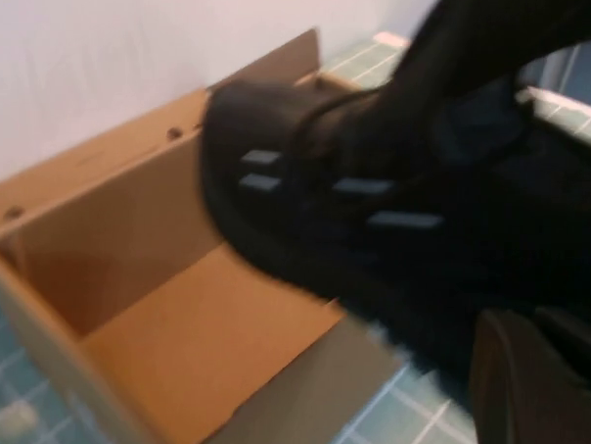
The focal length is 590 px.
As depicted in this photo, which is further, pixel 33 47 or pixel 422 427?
pixel 33 47

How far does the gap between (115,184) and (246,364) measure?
0.170m

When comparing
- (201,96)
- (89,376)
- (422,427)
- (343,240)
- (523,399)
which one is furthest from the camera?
(201,96)

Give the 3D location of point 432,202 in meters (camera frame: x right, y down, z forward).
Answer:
(0.049, -0.007, 0.213)

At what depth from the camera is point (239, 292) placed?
51.9cm

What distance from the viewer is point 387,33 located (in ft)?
3.004

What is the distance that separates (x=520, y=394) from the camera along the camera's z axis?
0.257ft

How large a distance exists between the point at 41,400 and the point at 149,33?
0.362 m

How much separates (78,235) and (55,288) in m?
0.044

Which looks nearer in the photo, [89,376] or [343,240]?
[343,240]

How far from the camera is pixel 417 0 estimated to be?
0.966 metres

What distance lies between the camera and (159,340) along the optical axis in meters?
0.482

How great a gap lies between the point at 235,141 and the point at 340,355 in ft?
0.524

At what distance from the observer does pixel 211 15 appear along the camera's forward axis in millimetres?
652

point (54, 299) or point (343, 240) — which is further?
point (54, 299)

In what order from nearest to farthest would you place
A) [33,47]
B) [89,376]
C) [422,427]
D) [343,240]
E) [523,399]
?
[523,399] < [343,240] < [89,376] < [422,427] < [33,47]

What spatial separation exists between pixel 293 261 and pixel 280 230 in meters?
0.014

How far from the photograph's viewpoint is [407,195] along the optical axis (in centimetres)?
21.8

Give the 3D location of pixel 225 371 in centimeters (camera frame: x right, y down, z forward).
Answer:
(-5.4, 11.6, 45.9)

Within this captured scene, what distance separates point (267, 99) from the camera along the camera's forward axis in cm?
28.3

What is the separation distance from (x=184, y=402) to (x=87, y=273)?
12.3cm

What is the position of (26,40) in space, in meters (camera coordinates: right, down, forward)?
(-0.230, -0.155, 0.511)

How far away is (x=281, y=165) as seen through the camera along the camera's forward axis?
0.257 meters
